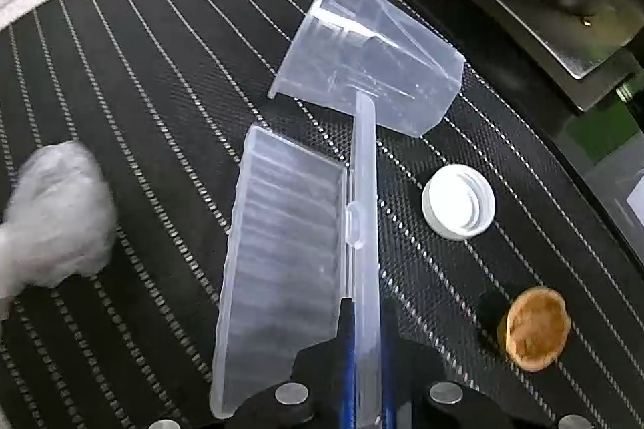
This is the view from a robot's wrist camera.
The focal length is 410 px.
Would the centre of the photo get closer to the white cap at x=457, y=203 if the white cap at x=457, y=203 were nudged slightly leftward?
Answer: yes
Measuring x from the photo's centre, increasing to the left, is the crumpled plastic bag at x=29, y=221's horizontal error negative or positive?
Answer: positive
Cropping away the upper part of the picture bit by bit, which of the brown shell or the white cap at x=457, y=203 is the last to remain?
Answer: the brown shell
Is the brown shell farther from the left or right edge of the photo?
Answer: left
